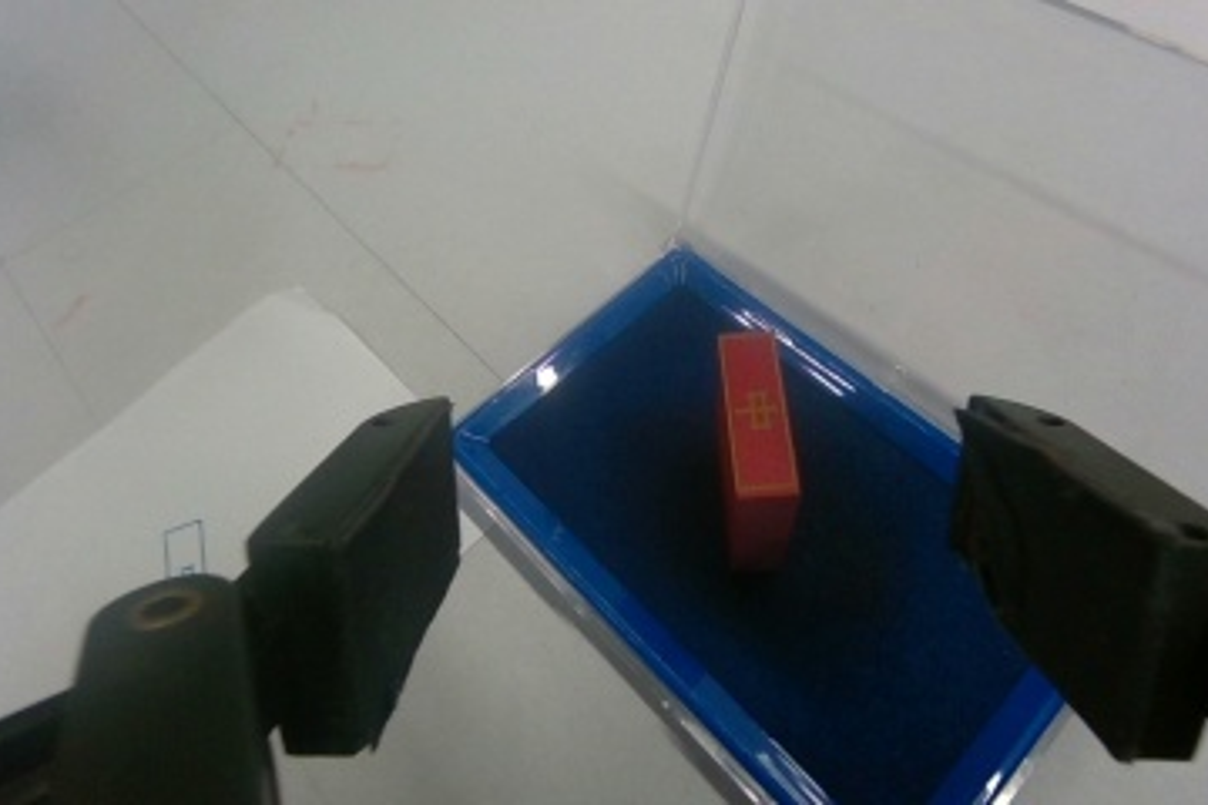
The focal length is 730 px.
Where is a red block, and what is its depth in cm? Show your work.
Position in the image: (756, 441)
Opposite edges: (724, 453), (794, 448)
Span in the image = √((794 − 724)² + (453 − 448)²) = 70 px
True span ≈ 1.1 cm
Depth = focal length × true span / span in the image = 730 × 1.1 / 70 = 11.5 cm
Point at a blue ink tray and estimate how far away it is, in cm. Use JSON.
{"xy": [840, 662], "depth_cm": 14.3}
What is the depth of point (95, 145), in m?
0.270
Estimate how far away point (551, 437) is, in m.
0.173
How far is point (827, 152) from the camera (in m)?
0.233
